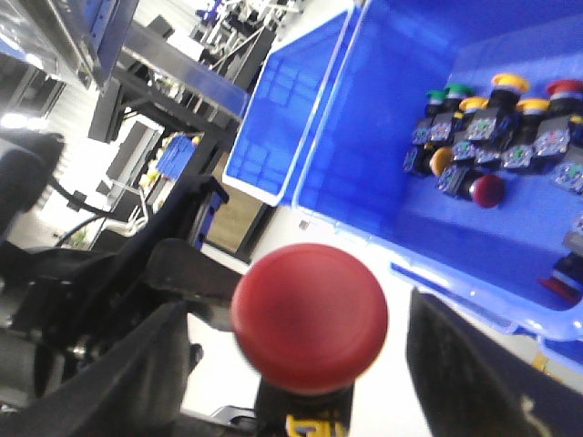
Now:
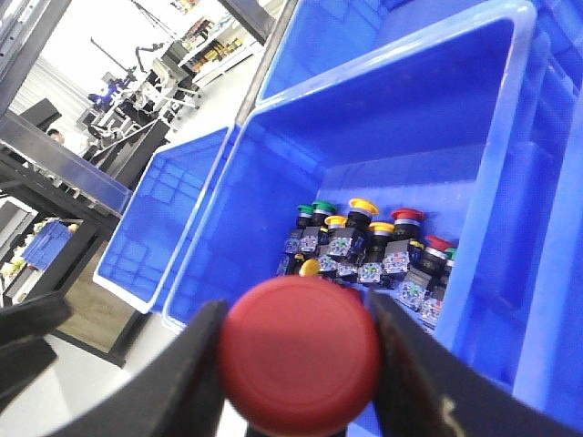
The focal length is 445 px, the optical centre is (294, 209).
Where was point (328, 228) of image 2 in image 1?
[464, 114]
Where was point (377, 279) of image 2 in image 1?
[526, 164]
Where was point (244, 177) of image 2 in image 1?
[367, 64]
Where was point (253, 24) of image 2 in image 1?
out of view
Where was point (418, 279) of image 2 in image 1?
[580, 158]
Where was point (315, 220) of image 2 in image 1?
[448, 106]
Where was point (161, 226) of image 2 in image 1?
[280, 128]
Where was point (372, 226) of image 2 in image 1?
[520, 104]
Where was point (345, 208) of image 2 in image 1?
[484, 88]
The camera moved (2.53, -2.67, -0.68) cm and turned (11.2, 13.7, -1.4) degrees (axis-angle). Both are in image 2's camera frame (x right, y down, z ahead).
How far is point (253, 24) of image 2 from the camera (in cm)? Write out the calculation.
In image 1: out of view, so can't triangulate
Depth ≈ 113.7 cm
